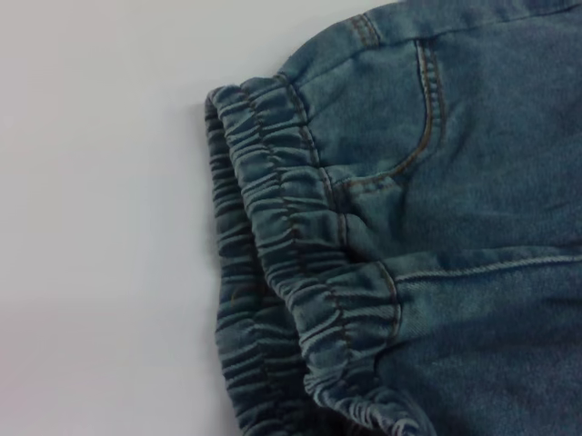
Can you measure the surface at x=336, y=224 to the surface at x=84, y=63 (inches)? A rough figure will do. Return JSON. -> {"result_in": 8}
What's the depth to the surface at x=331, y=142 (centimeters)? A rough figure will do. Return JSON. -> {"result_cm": 35}
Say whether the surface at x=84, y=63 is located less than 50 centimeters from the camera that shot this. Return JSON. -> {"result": true}
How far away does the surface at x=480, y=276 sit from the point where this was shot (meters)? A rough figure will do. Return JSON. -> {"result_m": 0.32}
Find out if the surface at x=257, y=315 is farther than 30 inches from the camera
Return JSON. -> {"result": false}
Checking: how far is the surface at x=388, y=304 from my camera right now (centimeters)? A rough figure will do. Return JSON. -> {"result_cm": 30}
